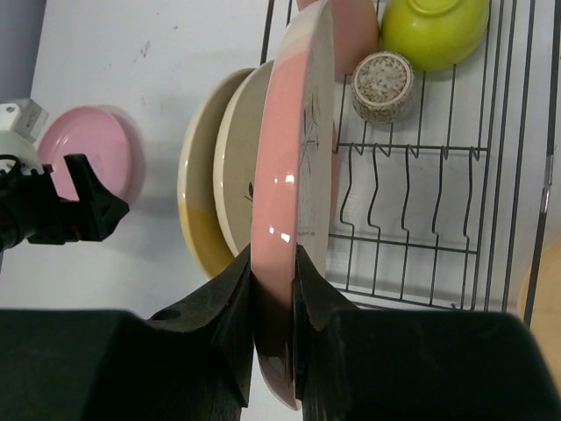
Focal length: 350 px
Range to pixel [445, 165], in mm? Reply in plain English.
Answer: Maybe 386mm.
Range to pixel [217, 166], in mm? Reply in plain English.
Answer: Maybe 249mm.
Range to pixel [379, 230], in mm? Reply in plain English.
Answer: Maybe 403mm.
Range to pixel [180, 16], in mm? Reply in plain English.
Answer: Maybe 530mm.
